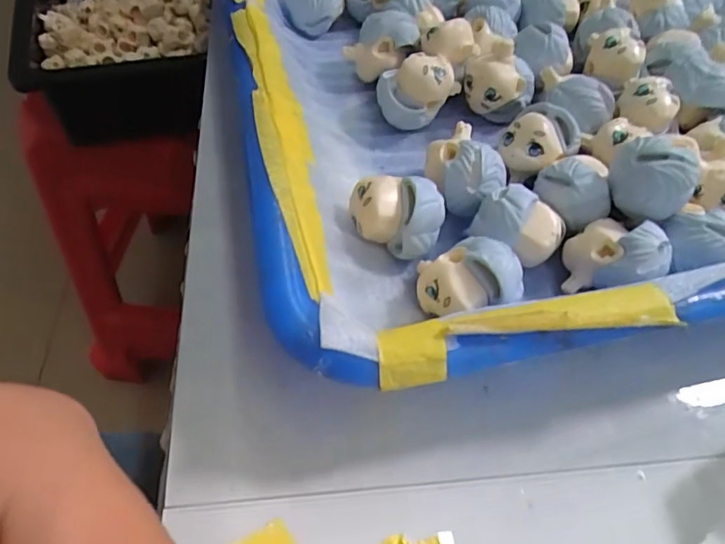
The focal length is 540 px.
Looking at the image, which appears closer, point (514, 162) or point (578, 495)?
point (578, 495)

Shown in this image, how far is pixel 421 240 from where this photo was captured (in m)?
0.16

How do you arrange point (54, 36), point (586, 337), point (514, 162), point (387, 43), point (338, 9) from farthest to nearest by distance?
point (54, 36) → point (338, 9) → point (387, 43) → point (514, 162) → point (586, 337)

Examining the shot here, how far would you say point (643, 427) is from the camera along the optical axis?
0.486 feet

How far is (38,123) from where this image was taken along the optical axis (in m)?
0.54

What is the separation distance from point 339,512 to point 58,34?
550 mm

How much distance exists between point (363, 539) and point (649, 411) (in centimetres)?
8.6

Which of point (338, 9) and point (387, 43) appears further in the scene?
point (338, 9)

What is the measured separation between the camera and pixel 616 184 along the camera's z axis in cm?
16.1

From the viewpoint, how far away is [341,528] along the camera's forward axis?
0.416 ft

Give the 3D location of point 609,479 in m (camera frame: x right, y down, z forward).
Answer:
(0.063, 0.053, 0.139)

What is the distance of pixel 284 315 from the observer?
12.9cm

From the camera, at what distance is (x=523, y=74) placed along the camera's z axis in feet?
0.64

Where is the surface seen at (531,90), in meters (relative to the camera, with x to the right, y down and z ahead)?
(0.062, -0.067, 0.201)

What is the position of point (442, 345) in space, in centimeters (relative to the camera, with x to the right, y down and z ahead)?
(1.8, 1.6, 12.2)

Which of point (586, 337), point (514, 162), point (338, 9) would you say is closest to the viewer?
point (586, 337)

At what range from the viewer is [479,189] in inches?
6.48

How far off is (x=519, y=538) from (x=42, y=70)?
1.802 ft

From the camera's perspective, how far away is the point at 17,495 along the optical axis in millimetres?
71

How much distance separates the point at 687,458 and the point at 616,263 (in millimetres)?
54

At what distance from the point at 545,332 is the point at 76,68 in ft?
1.67

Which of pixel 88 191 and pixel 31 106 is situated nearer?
pixel 31 106
